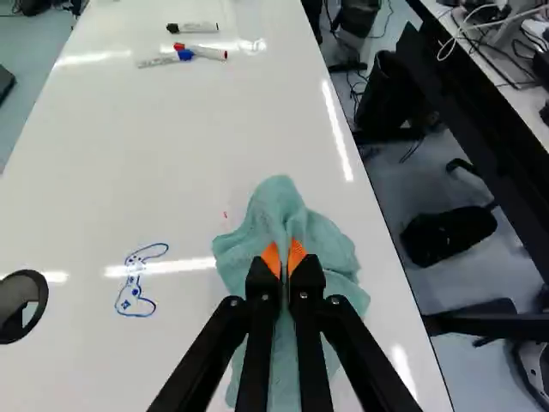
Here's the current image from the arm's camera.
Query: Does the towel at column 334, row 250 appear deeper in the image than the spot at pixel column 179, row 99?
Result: no
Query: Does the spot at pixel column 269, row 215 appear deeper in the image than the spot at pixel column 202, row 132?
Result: no
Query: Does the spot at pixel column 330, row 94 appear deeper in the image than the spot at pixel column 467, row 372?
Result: no
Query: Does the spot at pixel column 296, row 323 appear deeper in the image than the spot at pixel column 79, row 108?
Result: no
